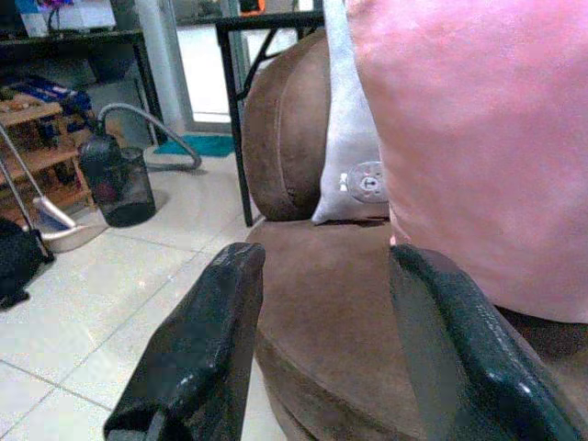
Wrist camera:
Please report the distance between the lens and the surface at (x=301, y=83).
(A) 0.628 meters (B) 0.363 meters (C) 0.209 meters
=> (A) 0.628 meters
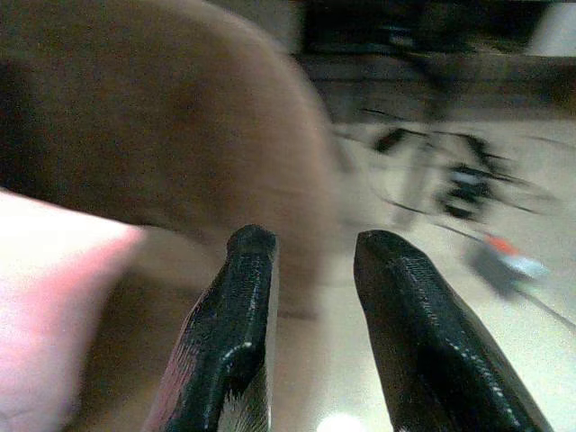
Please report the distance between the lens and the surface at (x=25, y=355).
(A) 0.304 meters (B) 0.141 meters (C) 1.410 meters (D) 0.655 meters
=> (A) 0.304 meters
